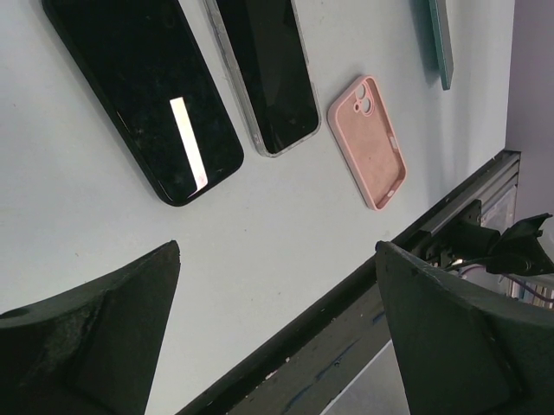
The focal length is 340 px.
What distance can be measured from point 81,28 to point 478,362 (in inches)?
9.36

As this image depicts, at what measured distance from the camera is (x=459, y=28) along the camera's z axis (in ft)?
1.55

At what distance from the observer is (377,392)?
52.8 centimetres

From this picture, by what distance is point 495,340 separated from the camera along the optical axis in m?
0.07

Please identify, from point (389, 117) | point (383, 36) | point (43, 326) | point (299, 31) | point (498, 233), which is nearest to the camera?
point (43, 326)

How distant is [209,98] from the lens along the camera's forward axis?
24.7 cm

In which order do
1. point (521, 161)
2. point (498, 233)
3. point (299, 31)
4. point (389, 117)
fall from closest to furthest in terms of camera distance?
point (299, 31) → point (389, 117) → point (498, 233) → point (521, 161)

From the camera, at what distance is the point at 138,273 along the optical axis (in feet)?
0.35

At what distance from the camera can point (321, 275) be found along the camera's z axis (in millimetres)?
388

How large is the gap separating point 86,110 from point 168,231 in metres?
0.10

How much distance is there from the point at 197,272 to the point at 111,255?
0.07 m

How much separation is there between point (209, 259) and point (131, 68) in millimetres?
155

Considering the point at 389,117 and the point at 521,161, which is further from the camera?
the point at 521,161

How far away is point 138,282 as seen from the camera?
10.7cm

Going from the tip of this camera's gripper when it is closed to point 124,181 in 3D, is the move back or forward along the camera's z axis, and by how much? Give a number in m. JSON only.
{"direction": "forward", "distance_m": 0.082}

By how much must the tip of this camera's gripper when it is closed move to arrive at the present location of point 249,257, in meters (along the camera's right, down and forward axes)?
(-0.026, 0.026, 0.165)

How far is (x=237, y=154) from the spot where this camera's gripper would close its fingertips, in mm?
141

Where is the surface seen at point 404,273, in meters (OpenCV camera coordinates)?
(0.042, 0.022, 0.115)

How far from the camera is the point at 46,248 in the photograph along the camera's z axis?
0.687 ft

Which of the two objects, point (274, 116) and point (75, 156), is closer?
point (75, 156)

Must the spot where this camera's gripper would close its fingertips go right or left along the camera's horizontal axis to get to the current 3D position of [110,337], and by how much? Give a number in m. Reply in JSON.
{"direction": "left", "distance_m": 0.043}

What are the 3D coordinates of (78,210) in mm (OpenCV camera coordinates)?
(-130, 0, 217)

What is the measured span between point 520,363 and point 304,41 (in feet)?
1.01

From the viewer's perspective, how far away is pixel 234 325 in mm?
320

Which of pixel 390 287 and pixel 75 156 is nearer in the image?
pixel 390 287

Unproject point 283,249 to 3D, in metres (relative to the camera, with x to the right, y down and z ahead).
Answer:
(0.003, 0.040, 0.340)

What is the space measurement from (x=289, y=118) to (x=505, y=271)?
415 millimetres
